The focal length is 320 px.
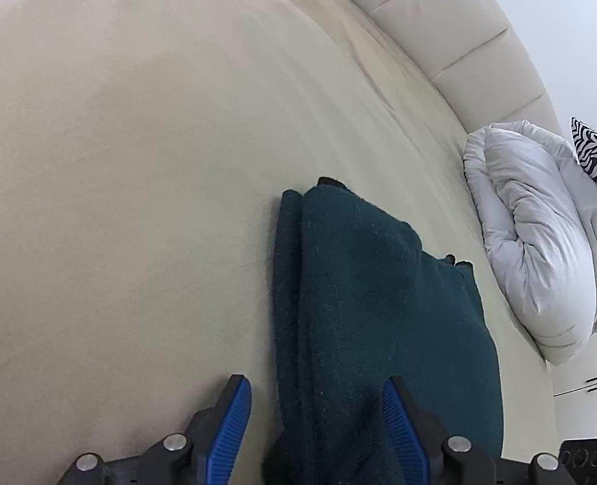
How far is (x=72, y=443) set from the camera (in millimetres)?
61

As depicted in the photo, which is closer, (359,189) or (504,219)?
(359,189)

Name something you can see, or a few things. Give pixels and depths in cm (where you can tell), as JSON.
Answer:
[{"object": "dark teal knitted garment", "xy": [366, 335], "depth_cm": 14.4}, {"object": "cream bed", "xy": [108, 149], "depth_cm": 11.6}, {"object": "padded headboard", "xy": [444, 35]}, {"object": "rolled white duvet", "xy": [532, 252], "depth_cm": 51.7}]

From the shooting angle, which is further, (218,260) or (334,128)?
(334,128)

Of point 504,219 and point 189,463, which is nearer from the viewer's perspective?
point 189,463

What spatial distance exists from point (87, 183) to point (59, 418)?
0.277ft

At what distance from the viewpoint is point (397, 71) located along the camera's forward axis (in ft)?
2.97

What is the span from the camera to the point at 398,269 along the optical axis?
0.585ft

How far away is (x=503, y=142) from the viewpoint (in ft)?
2.12

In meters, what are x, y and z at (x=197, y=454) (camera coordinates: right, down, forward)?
(-0.026, 0.050, 0.061)

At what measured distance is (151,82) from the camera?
5.82 inches

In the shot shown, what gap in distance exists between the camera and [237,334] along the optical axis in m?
0.12

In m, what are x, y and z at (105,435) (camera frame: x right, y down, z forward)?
(-0.060, 0.055, 0.070)

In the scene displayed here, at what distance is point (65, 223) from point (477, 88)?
172.8cm

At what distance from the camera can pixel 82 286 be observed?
0.287 ft

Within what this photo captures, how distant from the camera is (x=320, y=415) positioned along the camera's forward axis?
0.11 meters

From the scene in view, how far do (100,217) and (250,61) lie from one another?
19.1cm

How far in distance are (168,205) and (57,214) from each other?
48 millimetres
